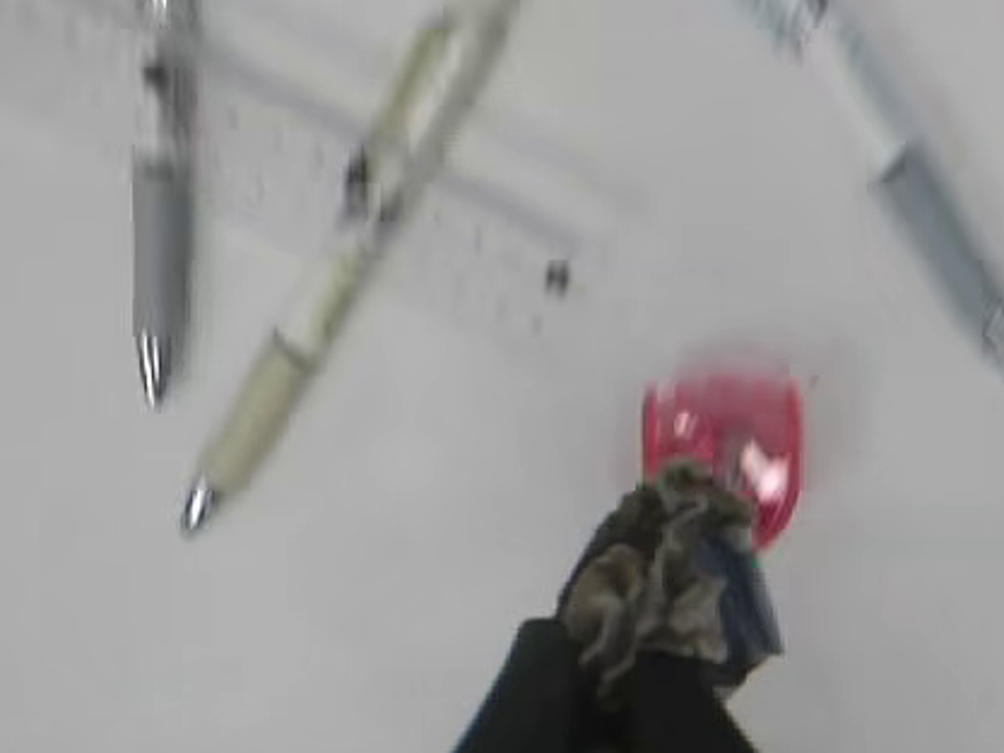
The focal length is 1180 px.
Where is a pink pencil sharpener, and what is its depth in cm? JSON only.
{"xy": [723, 434], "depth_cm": 27.3}
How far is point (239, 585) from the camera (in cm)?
30.7
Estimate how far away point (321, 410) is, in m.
0.294
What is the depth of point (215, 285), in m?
0.289
